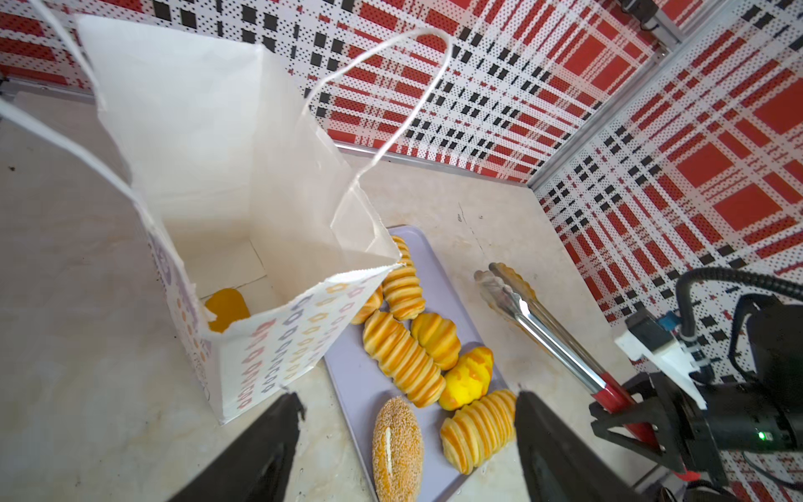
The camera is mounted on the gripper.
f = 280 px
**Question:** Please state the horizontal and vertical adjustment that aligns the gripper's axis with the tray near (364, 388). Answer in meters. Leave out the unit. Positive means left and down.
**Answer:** (0.057, 0.250)

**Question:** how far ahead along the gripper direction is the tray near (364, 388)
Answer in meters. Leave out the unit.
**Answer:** 0.208

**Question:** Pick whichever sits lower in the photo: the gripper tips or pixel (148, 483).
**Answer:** pixel (148, 483)

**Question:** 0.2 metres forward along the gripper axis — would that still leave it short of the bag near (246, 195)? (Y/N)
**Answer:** Y

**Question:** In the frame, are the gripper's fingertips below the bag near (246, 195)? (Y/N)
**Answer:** Y

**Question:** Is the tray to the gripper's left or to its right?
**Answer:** left

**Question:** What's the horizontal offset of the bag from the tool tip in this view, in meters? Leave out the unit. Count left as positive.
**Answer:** 0.197

